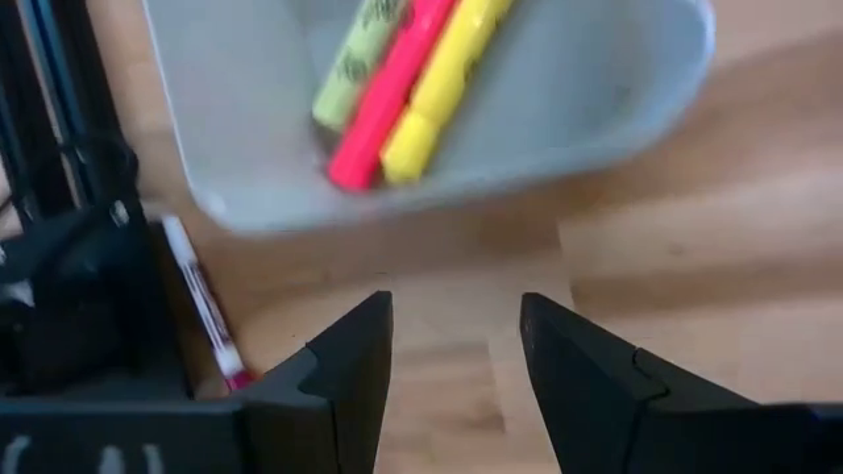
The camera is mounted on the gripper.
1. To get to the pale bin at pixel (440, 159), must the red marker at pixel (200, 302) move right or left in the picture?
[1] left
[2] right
2
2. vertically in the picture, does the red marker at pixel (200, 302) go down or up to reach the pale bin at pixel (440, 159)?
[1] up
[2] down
1
